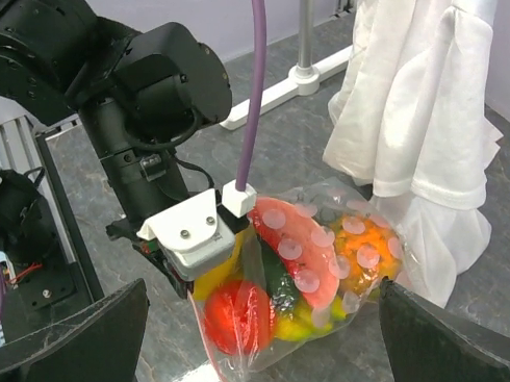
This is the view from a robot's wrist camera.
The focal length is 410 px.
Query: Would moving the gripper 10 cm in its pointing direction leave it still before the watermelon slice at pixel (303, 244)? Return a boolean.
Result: true
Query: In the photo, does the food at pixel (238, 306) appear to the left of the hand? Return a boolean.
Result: true
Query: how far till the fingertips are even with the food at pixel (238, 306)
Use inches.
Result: 5.3
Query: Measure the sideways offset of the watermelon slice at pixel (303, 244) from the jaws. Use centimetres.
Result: 4.2 to the right
